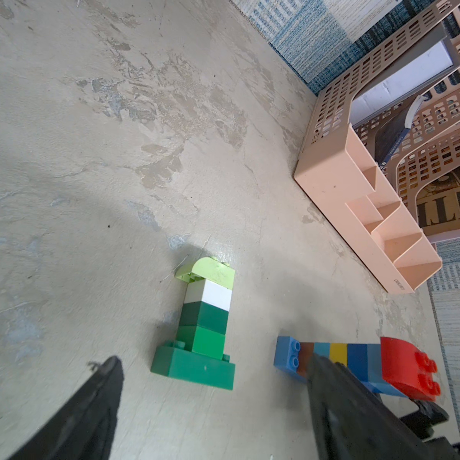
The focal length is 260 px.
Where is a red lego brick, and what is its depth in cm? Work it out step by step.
Location: (407, 366)
Edge pixels: (395, 387), (420, 351)
Apparent size = √((420 - 395)² + (387 - 351)²) = 44 px
Physical size ≈ 3.5 cm
Depth = focal length × physical size / apparent size = 260 × 3.5 / 44 = 20.7 cm
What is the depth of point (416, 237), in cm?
45.4
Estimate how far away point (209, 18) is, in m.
0.415
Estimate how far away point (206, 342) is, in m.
0.208
